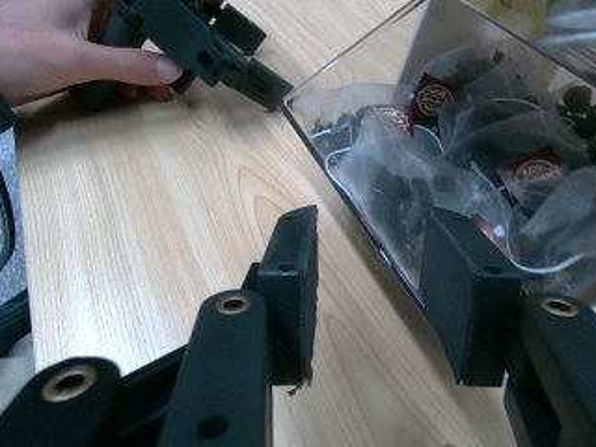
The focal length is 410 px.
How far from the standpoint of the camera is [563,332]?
0.059m

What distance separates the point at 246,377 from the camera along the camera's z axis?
55 millimetres

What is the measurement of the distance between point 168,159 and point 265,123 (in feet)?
0.236

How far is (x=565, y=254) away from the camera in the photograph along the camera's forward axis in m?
0.117

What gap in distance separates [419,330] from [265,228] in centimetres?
10.1

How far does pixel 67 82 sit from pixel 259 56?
0.529 ft

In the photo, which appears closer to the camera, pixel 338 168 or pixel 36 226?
pixel 338 168

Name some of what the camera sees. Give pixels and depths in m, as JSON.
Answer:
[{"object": "teabag box", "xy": [533, 140], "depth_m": 0.140}]

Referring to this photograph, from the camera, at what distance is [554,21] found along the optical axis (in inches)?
3.52

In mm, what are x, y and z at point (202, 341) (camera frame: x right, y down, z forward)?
(-14, 18, 62)

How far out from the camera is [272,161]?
10.65 inches

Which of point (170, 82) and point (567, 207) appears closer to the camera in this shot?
point (567, 207)

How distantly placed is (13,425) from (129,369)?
0.473 ft

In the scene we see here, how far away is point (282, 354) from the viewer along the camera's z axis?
0.079 metres

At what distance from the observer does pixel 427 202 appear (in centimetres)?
13.9

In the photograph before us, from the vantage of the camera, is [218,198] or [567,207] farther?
[218,198]

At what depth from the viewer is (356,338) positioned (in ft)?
0.618

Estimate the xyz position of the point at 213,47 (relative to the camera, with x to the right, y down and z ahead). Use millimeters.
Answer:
(-49, -104, 243)
